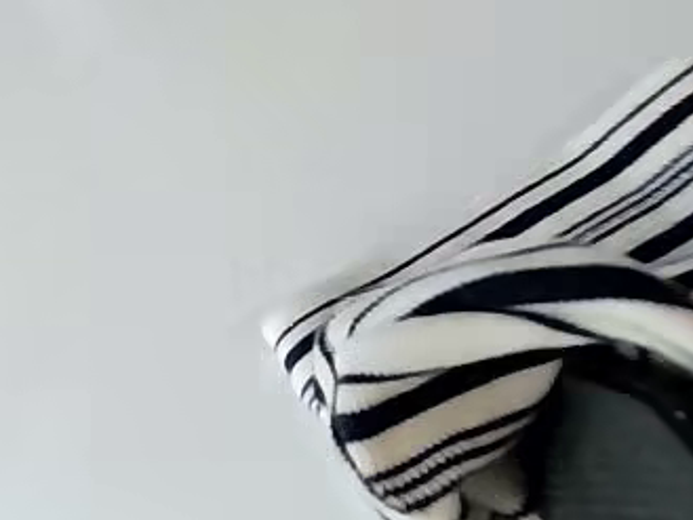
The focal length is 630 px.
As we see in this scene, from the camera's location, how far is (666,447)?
0.065 metres

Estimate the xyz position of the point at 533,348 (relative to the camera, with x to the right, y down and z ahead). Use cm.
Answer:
(2.0, 1.0, 7.5)

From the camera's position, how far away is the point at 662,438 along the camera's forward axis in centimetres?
6.6

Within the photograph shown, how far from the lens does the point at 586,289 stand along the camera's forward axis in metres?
0.076

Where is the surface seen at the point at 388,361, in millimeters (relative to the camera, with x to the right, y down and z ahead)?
(5, 12, 75)

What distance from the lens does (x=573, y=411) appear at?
0.249 feet

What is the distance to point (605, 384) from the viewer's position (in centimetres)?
7.2

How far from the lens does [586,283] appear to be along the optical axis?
0.076 metres

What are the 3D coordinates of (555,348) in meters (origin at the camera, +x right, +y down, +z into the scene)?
(0.022, 0.010, 0.074)

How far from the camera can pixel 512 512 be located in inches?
3.23

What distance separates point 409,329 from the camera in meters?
0.075

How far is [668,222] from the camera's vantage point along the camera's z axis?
106 millimetres
